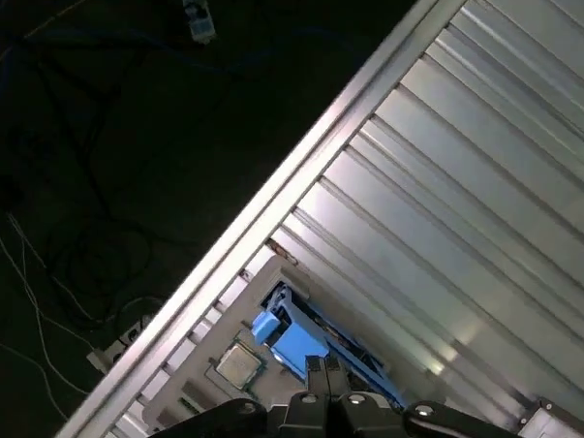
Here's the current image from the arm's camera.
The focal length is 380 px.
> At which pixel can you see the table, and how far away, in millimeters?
(466, 183), 372 millimetres
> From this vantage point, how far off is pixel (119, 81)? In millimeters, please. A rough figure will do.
1199
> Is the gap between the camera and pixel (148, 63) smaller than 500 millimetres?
No.
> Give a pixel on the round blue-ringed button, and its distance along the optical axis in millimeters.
No round blue-ringed button in view.
